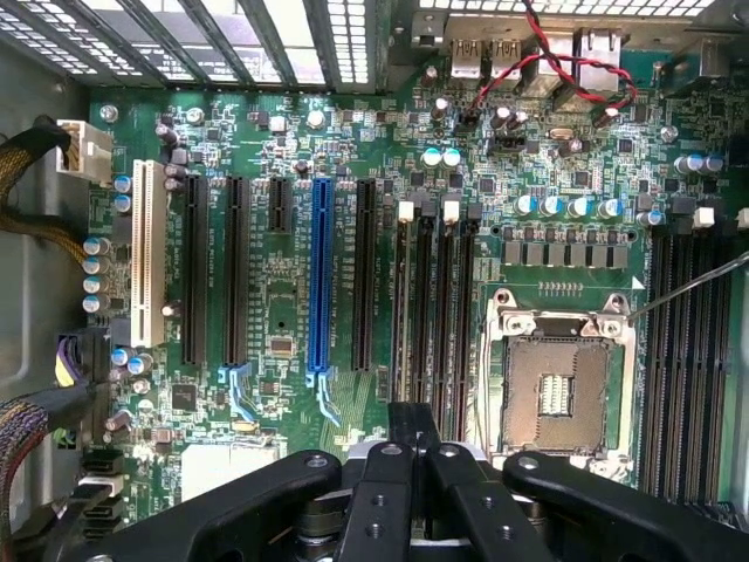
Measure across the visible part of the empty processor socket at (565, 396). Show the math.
Real size ≈ 4.8 cm
Endpoints: (506, 392), (604, 399)
Apparent size = √((604 − 506)² + (399 − 392)²) = 98 px
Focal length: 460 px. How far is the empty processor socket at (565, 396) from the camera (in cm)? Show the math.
Distance from the camera = focal length × real size ÷ apparent size = 460 × 4.8 ÷ 98 = 22.5 cm
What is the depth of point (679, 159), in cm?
22.0
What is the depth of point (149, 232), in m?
0.208
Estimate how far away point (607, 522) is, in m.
0.086
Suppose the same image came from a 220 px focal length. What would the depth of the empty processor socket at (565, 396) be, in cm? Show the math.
Distance from the camera = focal length × real size ÷ apparent size = 220 × 4.8 ÷ 98 = 10.8 cm
